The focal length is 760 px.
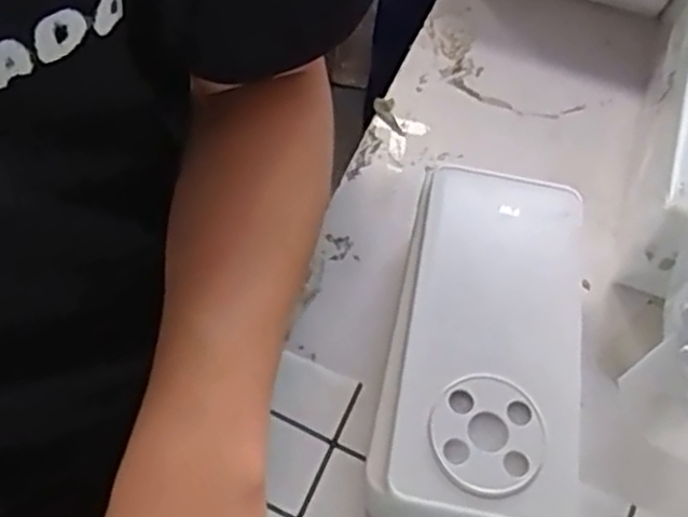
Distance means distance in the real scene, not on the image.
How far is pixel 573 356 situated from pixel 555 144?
0.180m

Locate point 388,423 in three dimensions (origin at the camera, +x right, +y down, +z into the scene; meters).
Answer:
(0.019, 0.070, 0.332)

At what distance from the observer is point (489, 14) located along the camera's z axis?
534 mm

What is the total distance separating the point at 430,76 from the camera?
0.502 m

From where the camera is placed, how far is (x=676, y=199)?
379 millimetres

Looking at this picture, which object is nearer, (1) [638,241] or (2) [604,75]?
(1) [638,241]

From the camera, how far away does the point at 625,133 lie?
489 mm

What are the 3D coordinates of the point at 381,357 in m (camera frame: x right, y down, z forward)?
(0.020, 0.051, 0.407)

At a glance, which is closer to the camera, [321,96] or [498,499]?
[498,499]

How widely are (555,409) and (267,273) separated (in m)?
0.137

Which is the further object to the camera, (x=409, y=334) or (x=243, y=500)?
(x=409, y=334)

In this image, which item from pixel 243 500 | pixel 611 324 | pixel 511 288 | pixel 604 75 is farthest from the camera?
pixel 604 75

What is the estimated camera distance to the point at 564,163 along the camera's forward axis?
47.3 centimetres

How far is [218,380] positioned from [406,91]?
26.7cm

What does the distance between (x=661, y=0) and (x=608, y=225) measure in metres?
0.194

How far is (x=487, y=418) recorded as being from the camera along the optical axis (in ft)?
1.085

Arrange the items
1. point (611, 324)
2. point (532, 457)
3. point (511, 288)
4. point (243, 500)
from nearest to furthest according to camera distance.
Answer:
point (243, 500) < point (532, 457) < point (511, 288) < point (611, 324)

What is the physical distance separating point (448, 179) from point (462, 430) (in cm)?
12.9

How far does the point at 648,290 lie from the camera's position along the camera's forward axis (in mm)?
419

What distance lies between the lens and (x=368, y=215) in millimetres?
450

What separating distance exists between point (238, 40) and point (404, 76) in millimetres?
158

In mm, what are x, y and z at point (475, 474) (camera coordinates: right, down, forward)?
(54, 87, 318)

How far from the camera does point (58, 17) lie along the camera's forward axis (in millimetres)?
250
